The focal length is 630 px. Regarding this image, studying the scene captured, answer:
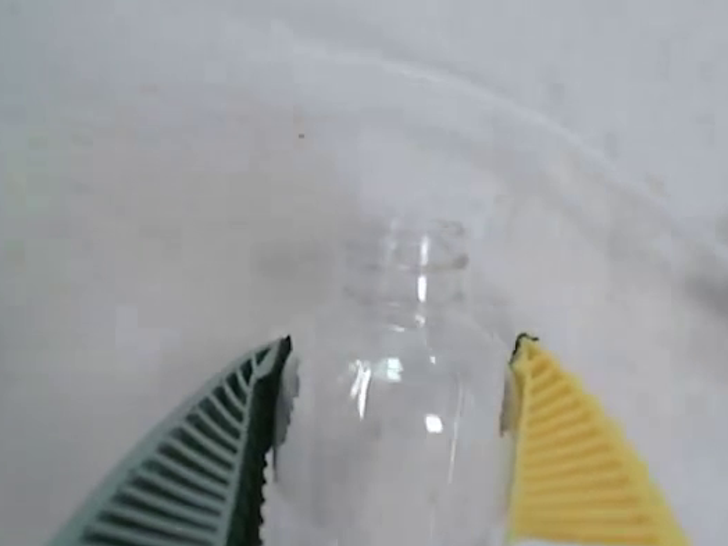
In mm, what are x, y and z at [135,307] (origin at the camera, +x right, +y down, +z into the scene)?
(-51, 8, 141)

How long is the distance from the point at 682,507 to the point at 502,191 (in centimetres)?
8.8

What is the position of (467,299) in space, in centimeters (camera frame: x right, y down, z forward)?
(2.2, 0.6, 13.1)

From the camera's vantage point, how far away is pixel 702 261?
0.13 metres

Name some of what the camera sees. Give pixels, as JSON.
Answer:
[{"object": "clear bottle", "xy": [403, 416]}]

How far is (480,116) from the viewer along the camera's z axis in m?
0.12

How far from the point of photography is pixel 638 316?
0.13 metres

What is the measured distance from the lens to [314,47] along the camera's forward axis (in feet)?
0.39

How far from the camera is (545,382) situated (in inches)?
4.50

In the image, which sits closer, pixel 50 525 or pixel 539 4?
pixel 539 4

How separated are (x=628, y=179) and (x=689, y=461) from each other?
6.8 centimetres

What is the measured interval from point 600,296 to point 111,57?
0.11 meters

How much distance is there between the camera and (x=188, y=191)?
0.13 m

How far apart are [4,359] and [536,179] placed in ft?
0.42

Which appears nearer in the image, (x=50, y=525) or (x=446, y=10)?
(x=446, y=10)

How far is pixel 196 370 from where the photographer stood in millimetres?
145

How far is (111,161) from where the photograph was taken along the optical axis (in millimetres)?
129
